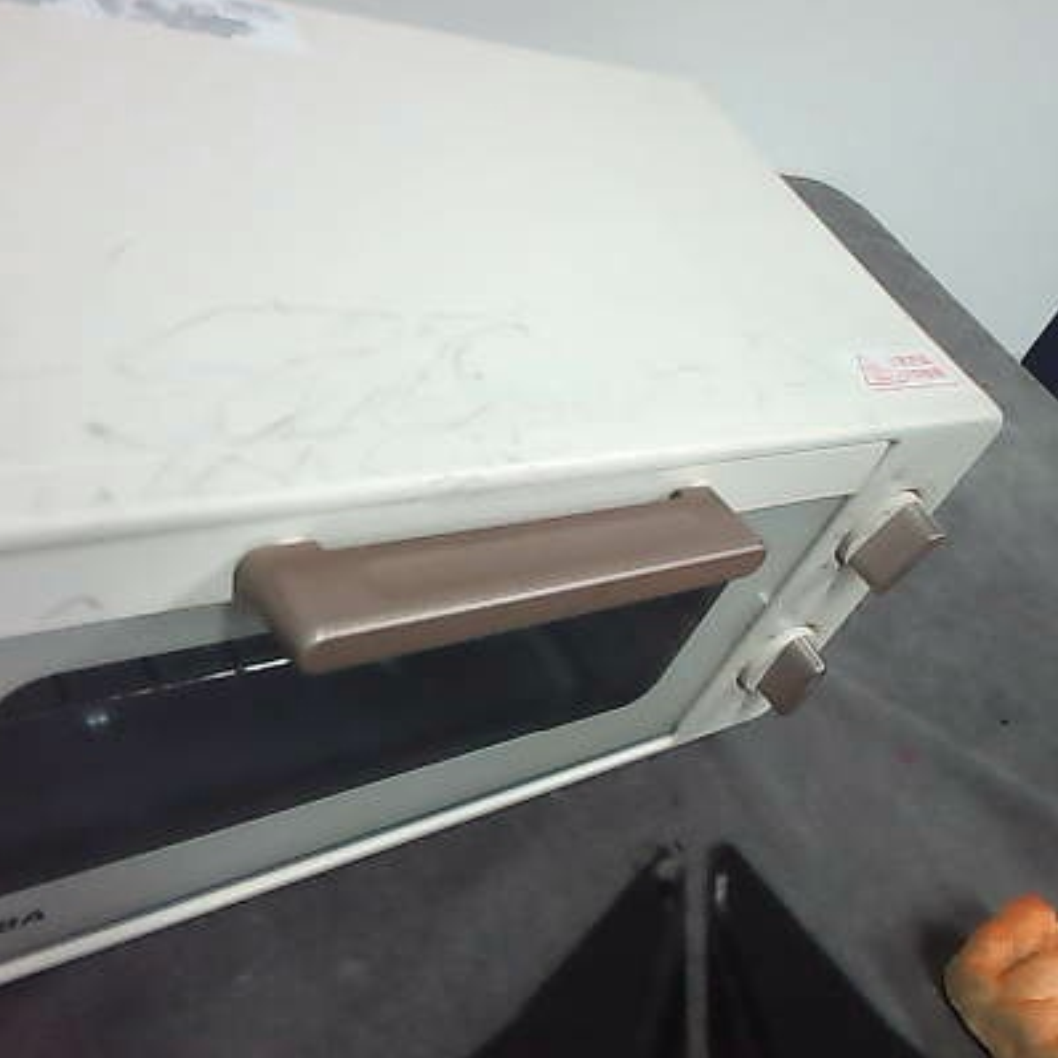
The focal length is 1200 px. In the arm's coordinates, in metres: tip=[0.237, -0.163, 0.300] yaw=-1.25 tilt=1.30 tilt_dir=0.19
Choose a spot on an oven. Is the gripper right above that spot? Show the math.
Oven: pixel (360, 434)
Going straight down, the gripper lands: below the image
Offset right in the image ≈ -0.053 m
Offset up in the image ≈ 0.142 m
Image right, in the arm's axes = (cos(yaw), sin(yaw)) = (cos(-1.25), sin(-1.25)) = (0.315, -0.949)
Image up, in the arm's axes = (-sin(yaw), cos(yaw)) = (0.949, 0.315)
Move = offset right × image right + offset up × image up = -0.053 × (0.315, -0.949) + 0.142 × (0.949, 0.315) = (0.118, 0.095) m
New position = tip + move = (0.237, -0.163) + (0.118, 0.095) = (0.355, -0.068) m
Distance to move = √(0.118² + 0.095²) = 0.151 m
Lined up (within 0.02 m)? 0.151 ≥ 0.02, so no
